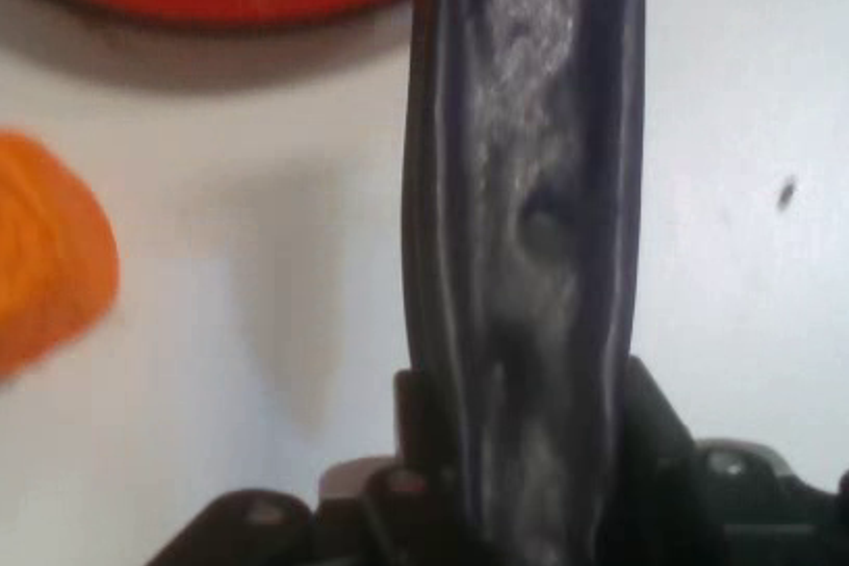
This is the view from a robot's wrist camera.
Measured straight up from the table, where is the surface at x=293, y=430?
It's 0.0 centimeters up.

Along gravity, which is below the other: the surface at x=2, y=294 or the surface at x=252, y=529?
The surface at x=2, y=294 is lower.

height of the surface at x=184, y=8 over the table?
It's 2.6 centimeters up.

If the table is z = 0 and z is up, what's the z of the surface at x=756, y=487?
Its height is 19.8 centimeters.

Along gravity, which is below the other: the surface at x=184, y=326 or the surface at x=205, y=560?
The surface at x=184, y=326 is lower.

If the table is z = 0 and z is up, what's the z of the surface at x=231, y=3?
Its height is 2.0 centimeters.

